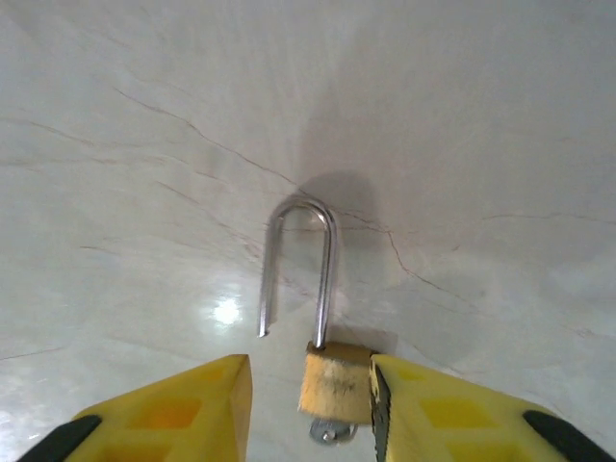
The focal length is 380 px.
Measured along the approach axis, the fingertips are short of the padlock @ 337,385 by 3 centimetres.
Relative to where the gripper currently aims, the padlock @ 337,385 lies 1 centimetre to the right and 4 centimetres down.
